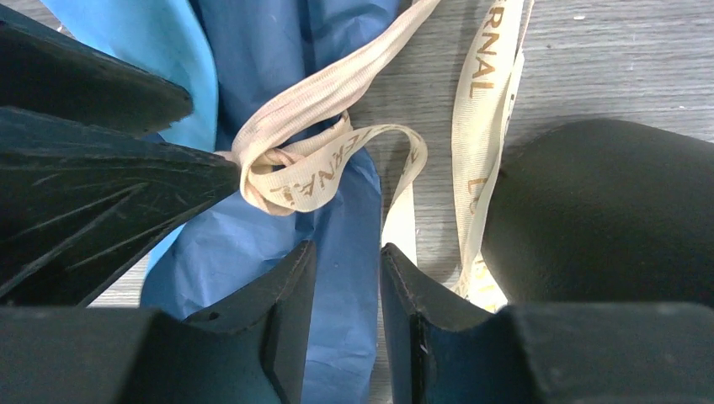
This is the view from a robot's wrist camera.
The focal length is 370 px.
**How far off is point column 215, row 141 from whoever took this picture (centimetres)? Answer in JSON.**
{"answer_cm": 14.7}

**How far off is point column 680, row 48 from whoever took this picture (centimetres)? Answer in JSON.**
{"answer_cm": 15.9}

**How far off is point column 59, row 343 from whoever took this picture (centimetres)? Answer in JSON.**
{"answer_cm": 3.2}

